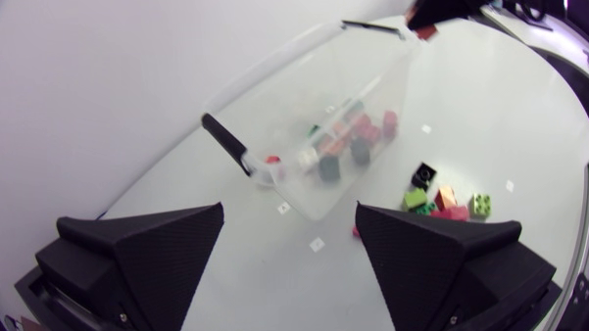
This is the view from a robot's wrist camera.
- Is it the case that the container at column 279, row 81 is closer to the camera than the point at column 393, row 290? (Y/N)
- N
